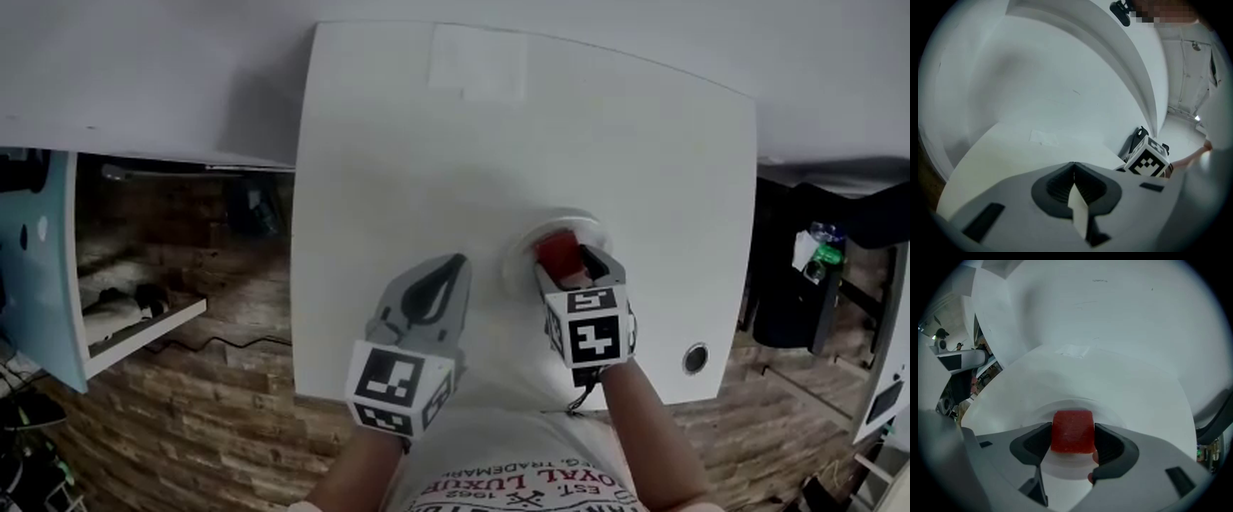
Q: distance from camera to the point at (1061, 368)?
A: about 24 cm
Q: Estimate the distance between the camera and the point at (1054, 400).
A: about 17 cm
Q: Find the distance between the point at (1054, 400) and the point at (1061, 368).
A: about 12 cm
Q: please estimate depth for the point at (1129, 368)
A: about 22 cm
Q: Camera distance of the point at (1007, 407)?
A: about 16 cm
